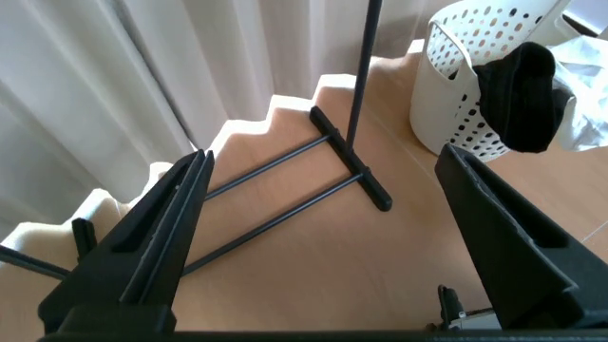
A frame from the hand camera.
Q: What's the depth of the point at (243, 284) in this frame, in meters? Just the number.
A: 0.784
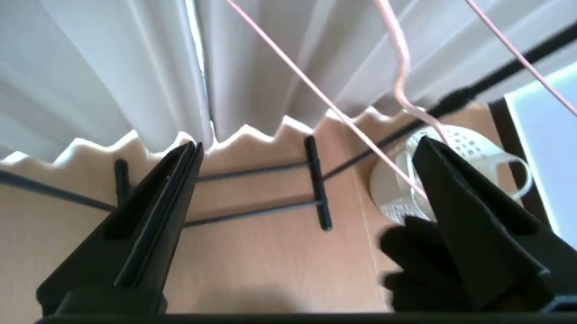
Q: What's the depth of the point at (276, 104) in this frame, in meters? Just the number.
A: 1.011
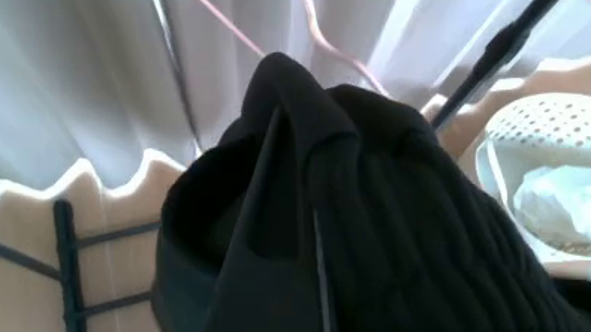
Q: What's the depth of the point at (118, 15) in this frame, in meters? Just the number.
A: 0.719
